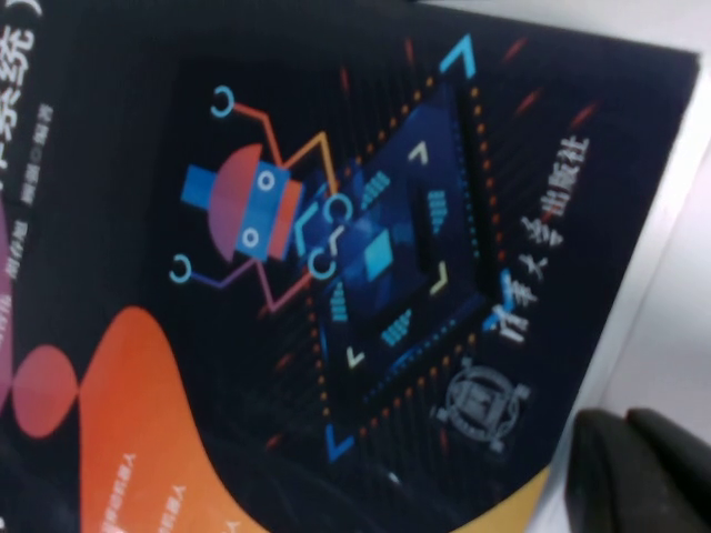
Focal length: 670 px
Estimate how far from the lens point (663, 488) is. Roughly 3.5 inches.
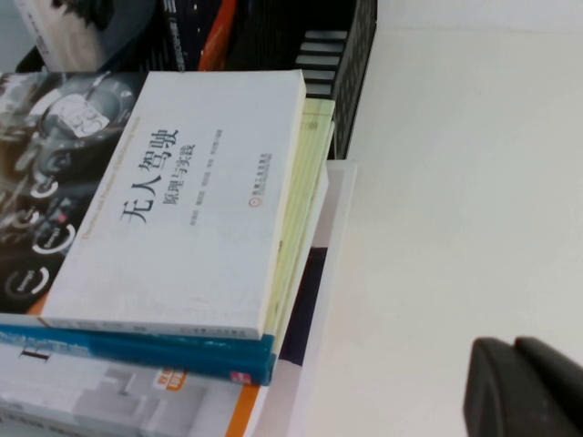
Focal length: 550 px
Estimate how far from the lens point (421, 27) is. Roughly 23.2 inches.
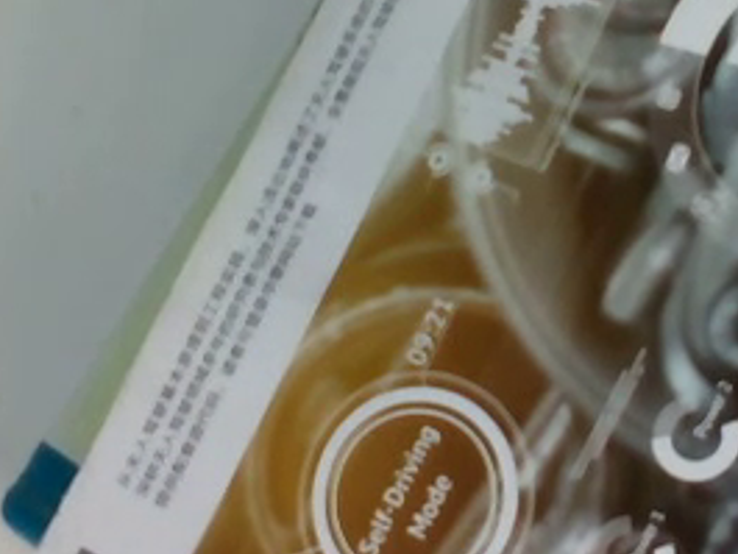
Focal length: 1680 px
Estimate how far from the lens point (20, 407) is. Roughly 18.2 inches.
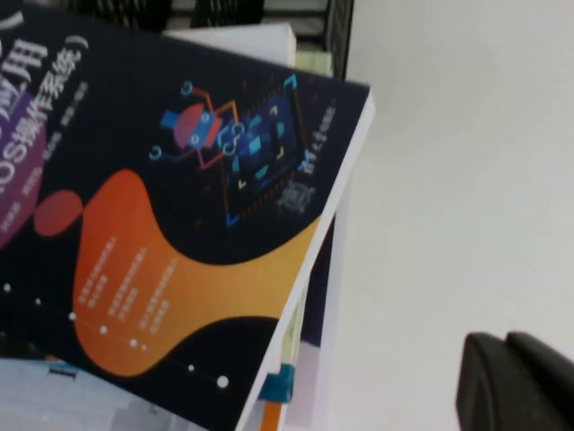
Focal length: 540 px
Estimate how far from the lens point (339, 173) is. Roughly 9.8 inches.
